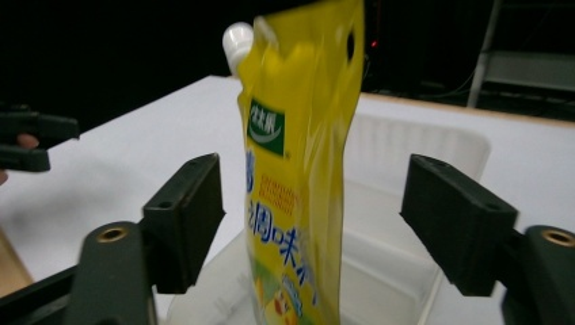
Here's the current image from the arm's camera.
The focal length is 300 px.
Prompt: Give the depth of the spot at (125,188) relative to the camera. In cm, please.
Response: It's 40.0 cm away.

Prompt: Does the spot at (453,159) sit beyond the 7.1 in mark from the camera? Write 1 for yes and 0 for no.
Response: 1

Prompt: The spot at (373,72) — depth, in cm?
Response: I'd estimate 197.8 cm.

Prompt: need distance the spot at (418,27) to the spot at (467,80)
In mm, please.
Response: Estimated: 436 mm.

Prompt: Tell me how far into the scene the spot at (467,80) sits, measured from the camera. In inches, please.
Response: Maybe 66.4 in.

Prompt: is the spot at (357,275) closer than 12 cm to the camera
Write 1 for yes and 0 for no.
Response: 0

